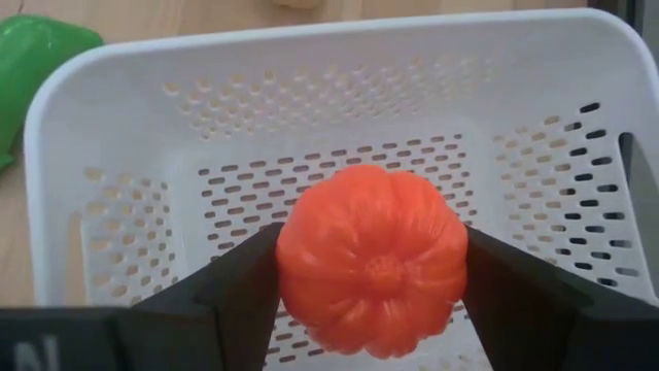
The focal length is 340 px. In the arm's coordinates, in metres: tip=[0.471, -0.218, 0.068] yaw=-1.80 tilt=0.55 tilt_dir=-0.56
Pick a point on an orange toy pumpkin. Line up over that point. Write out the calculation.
Orange toy pumpkin: at (372, 243)
Where the gripper would land: (360, 240)
Gap right in the image ≈ -0.004 m
Gap up in the image ≈ 0.000 m
Image right, in the arm's axes = (cos(yaw), sin(yaw)) = (cos(-1.80), sin(-1.80)) = (-0.227, -0.974)
Image up, in the arm's axes = (-sin(yaw), cos(yaw)) = (0.974, -0.227)
Move = gap right × image right + gap up × image up = -0.004 × (-0.227, -0.974) + 0.000 × (0.974, -0.227) = (0.001, 0.004) m
Target = tip + move = (0.471, -0.218) + (0.001, 0.004) = (0.472, -0.214) m
Length of the move = √(0.001² + 0.004²) = 0.004 m
Lined up before moving (within 0.02 m)? 0.004 < 0.02, so yes
